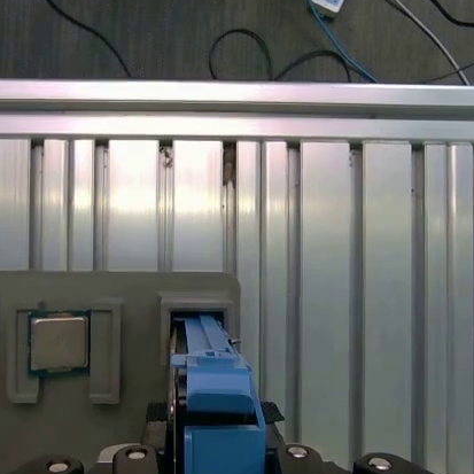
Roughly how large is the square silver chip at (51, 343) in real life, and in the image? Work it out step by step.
Real size ≈ 3.2 cm
Edges: (30, 343), (87, 343)
Size in the image = 87 - 30 = 57 px
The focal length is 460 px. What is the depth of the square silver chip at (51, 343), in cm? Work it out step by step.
Distance from the camera = focal length · real size / size in the image = 460 · 3.2 / 57 = 25.8 cm
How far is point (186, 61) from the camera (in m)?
1.137
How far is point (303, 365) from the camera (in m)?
0.284
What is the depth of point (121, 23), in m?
1.135
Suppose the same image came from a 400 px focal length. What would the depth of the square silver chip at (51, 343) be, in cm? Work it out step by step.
Distance from the camera = focal length · real size / size in the image = 400 · 3.2 / 57 = 22.5 cm
